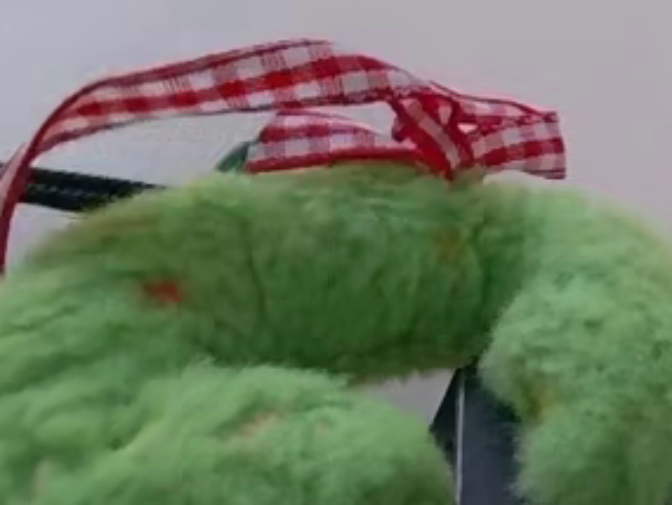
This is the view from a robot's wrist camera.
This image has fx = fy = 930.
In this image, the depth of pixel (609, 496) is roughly 60 mm.
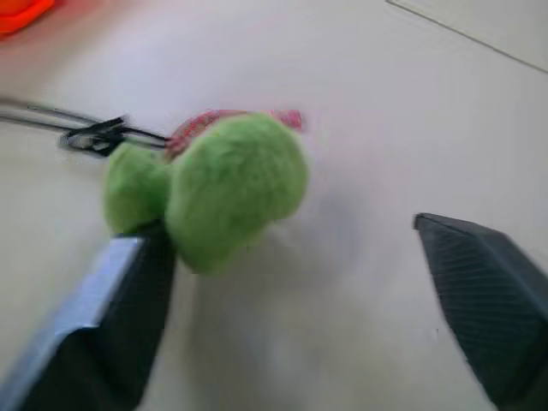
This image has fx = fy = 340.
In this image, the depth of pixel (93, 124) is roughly 140 mm.
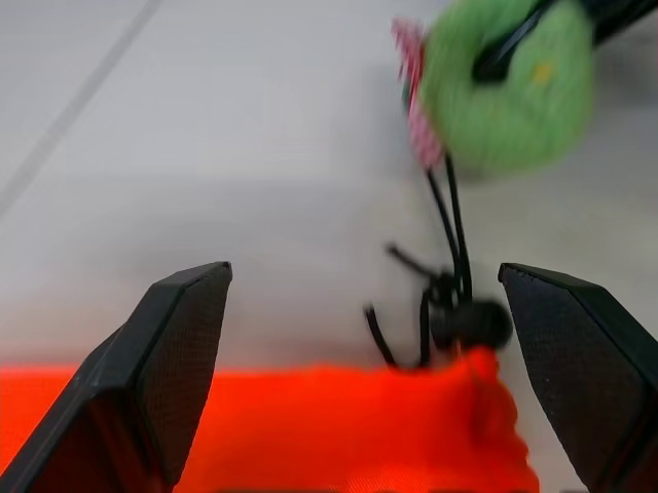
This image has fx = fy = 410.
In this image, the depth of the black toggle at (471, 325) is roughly 108 mm.
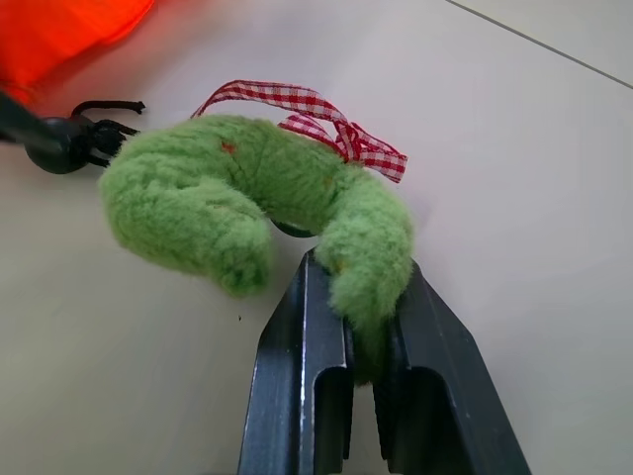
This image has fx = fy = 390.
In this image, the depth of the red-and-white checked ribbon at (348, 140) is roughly 97 mm.
